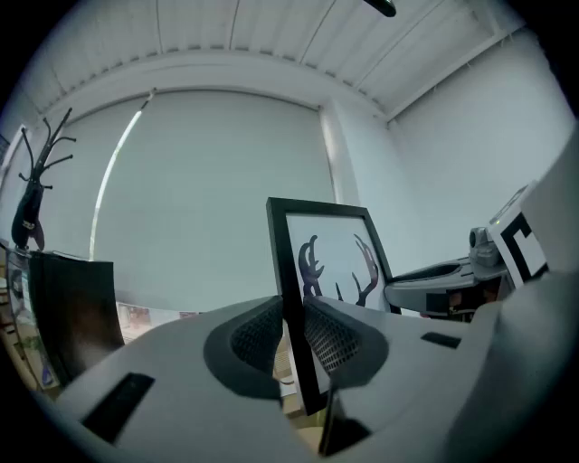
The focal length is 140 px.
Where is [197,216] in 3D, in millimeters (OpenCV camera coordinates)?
(-499, -79, 647)

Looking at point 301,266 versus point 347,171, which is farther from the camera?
point 347,171

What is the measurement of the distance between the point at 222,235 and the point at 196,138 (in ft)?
2.28

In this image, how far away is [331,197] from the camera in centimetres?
100.2

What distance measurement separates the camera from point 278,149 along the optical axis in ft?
2.98

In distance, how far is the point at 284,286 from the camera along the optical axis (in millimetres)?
112

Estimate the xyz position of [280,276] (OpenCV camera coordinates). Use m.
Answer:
(-0.009, 0.039, 0.114)

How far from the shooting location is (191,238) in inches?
24.31

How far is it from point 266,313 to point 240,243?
67.5 cm

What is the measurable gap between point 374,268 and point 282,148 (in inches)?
40.70

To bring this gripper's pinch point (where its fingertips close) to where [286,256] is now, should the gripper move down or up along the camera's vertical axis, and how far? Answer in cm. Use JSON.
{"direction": "up", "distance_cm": 3.1}

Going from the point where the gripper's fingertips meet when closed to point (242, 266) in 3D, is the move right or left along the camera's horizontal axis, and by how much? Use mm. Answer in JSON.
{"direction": "left", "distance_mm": 263}

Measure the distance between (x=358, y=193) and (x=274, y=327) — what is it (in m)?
0.94

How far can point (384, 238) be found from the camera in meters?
0.83

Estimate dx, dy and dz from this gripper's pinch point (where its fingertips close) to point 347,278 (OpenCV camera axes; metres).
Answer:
(0.053, -0.003, 0.026)

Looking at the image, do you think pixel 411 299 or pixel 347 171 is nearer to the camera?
pixel 411 299

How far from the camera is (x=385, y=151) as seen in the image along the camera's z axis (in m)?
1.14

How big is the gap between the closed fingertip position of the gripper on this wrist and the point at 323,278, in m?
0.03

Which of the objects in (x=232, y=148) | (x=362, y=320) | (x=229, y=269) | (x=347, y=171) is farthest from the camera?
(x=347, y=171)

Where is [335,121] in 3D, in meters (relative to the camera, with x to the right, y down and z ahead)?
(0.405, -1.010, 1.025)

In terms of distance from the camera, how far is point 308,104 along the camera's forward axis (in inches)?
45.46

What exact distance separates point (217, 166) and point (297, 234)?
847 mm

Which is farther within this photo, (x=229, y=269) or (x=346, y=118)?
(x=346, y=118)

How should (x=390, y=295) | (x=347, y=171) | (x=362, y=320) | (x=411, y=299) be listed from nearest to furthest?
(x=362, y=320)
(x=411, y=299)
(x=390, y=295)
(x=347, y=171)

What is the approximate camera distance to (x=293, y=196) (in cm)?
88.0

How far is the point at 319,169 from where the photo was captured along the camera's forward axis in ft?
3.33

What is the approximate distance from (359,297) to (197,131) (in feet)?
3.93
